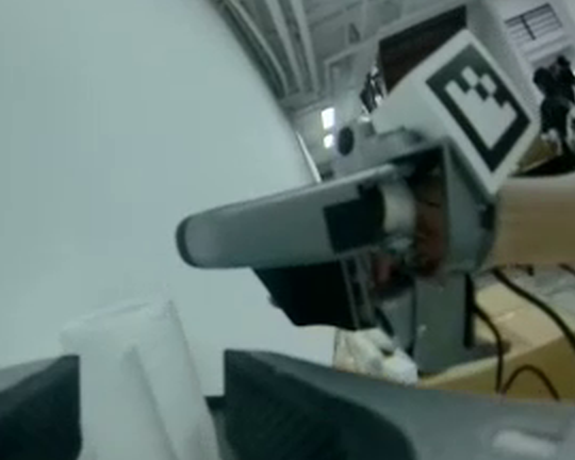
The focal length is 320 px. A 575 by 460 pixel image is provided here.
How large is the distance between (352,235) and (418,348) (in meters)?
0.087

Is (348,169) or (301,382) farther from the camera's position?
(348,169)

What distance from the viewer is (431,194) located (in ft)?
0.524

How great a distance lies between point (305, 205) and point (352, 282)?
0.095 metres

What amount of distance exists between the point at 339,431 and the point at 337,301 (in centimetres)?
14.5

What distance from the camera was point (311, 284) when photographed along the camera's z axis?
218mm

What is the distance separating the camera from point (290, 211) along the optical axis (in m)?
0.135

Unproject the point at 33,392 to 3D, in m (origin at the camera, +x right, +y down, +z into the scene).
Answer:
(-0.064, 0.049, 0.066)

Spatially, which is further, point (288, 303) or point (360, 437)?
point (288, 303)

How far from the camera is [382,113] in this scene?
0.188 m

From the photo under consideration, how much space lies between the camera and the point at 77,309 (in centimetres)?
16.1

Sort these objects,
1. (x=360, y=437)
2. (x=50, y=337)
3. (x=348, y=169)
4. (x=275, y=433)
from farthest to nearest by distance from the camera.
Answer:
(x=348, y=169)
(x=50, y=337)
(x=275, y=433)
(x=360, y=437)

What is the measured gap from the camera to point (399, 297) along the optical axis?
0.580ft

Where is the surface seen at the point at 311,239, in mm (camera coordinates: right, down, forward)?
(10, 4, 137)

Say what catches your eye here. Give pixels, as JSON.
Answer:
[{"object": "roll", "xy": [135, 407]}]

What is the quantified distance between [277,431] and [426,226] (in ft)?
0.369

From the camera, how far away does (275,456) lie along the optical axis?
9.7cm

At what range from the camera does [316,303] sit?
8.71 inches
